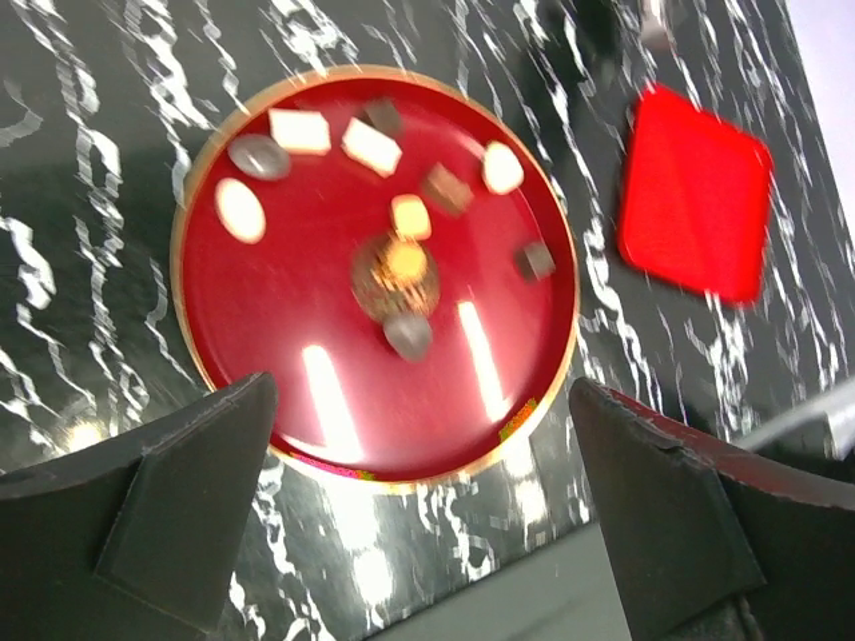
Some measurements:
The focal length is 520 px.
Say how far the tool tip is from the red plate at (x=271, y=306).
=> roughly 23.6 centimeters
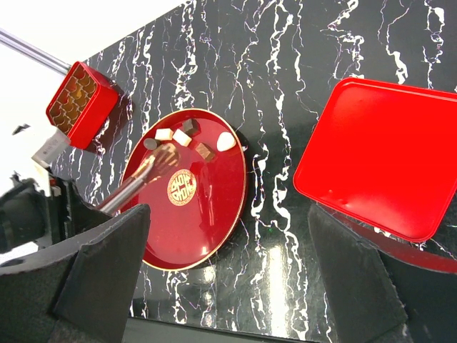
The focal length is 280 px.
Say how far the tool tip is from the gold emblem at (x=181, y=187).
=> roughly 39.7 centimeters
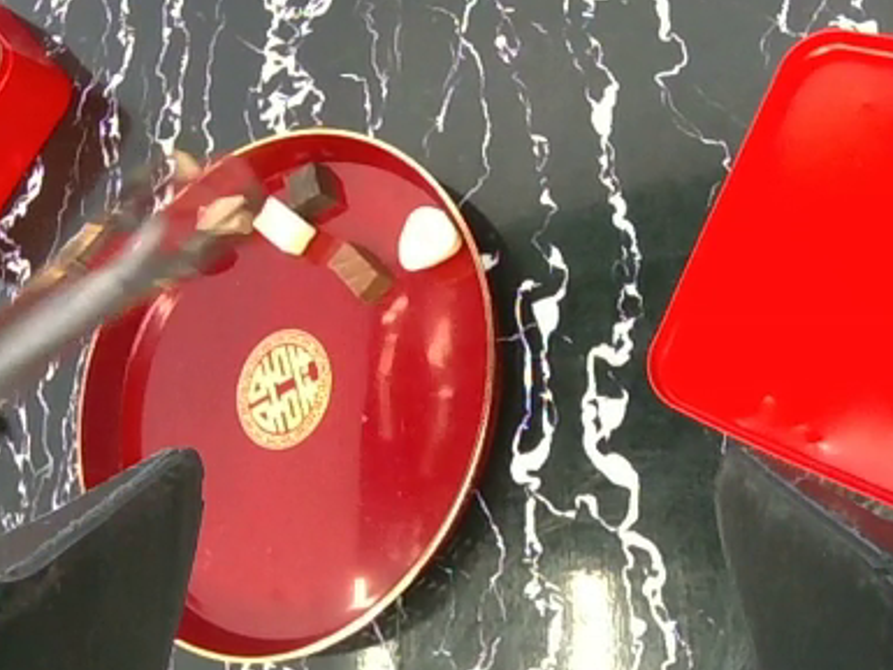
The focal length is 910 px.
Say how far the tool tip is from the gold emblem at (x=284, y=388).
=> roughly 39.5 centimeters
